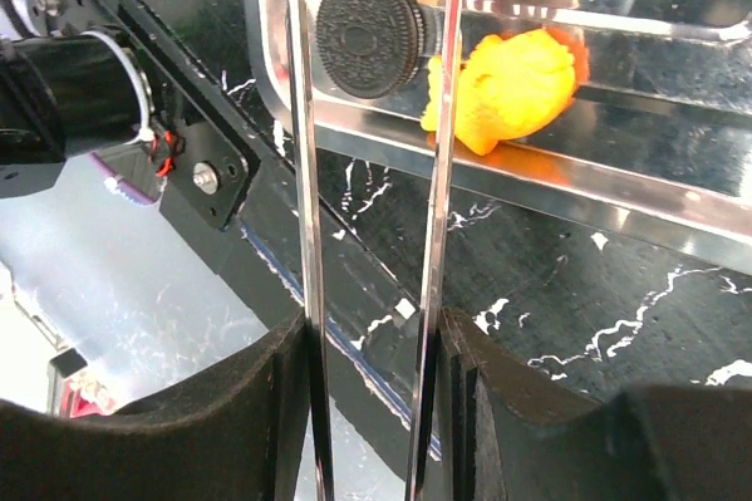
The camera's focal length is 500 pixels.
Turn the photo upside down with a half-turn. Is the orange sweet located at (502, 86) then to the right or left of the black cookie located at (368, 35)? left
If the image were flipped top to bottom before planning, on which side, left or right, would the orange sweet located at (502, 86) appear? right
